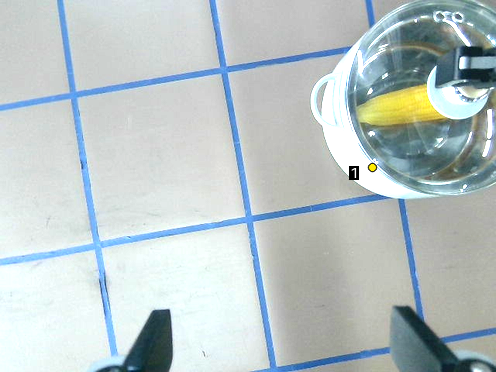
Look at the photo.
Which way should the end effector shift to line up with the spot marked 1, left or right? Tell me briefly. The answer is right.
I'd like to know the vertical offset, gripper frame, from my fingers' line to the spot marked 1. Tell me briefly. Nudge it 5.3cm up.
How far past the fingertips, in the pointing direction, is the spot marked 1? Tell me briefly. Roughly 28.0cm ahead of the tips.
